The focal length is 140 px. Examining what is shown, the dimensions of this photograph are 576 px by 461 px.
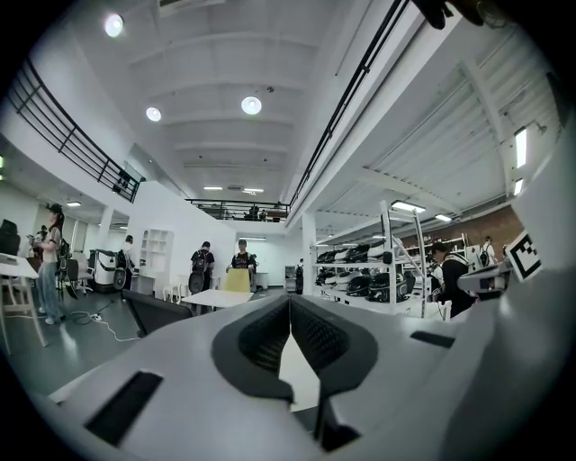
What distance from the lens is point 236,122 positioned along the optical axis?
156.30 inches

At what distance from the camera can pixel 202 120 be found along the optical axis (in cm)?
361.4

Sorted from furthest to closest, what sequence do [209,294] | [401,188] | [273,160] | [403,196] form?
[273,160], [403,196], [401,188], [209,294]

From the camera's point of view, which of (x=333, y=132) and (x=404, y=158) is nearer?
(x=404, y=158)

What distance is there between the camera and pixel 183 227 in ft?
10.69

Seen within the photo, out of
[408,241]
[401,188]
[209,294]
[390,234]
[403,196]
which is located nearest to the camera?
[390,234]

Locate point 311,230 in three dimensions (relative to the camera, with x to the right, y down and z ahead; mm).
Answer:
(553, 0, 3057)

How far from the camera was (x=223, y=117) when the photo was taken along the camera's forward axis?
144.87 inches

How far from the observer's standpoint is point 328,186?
2.09m

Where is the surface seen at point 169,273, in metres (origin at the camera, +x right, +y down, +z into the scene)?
(-3.134, 1.153, 2.869)

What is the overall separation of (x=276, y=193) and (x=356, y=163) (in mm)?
7095

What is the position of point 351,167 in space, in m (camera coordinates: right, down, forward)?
(0.840, -0.830, 1.602)

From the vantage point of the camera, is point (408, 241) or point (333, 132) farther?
point (408, 241)

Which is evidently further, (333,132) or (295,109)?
(295,109)

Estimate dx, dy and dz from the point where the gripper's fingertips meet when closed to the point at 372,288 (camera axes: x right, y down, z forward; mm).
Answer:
(884, 565, 1127)

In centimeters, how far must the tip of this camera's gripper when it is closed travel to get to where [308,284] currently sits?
294.1

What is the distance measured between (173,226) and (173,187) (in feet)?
13.17

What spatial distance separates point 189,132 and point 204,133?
652mm

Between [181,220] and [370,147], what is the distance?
14.625 feet

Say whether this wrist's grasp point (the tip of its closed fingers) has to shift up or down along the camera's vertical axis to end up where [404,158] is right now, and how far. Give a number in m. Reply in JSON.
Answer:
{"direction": "up", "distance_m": 1.133}

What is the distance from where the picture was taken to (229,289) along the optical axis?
2.09m

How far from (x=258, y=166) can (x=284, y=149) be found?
158.4 cm

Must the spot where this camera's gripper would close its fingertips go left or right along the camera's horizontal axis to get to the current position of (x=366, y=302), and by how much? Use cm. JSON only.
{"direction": "right", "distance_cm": 84.4}

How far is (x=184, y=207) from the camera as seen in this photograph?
11.032 feet

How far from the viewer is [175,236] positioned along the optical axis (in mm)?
3133

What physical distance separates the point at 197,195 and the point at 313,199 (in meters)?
7.36

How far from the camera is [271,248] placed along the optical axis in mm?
5909
